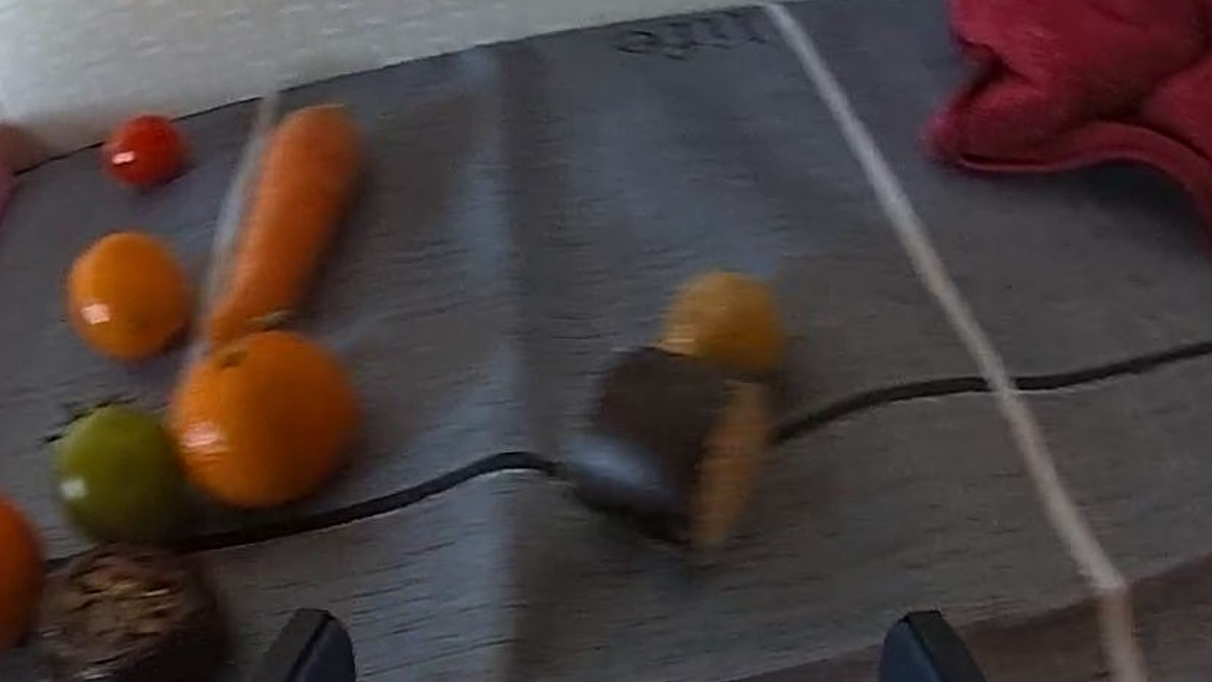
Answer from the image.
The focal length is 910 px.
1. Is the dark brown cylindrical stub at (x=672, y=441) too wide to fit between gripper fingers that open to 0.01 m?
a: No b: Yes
b: Yes
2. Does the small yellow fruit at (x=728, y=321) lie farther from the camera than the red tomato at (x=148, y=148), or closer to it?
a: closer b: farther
a: closer
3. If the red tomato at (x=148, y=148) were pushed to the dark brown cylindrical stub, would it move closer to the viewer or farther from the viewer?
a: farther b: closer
b: closer
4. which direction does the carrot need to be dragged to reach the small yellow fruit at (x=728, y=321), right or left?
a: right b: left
a: right
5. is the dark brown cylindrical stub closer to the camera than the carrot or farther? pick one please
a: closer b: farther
a: closer
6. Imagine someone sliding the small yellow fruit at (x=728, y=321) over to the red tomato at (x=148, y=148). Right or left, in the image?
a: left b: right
a: left
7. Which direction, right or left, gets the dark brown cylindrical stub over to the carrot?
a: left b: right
a: left
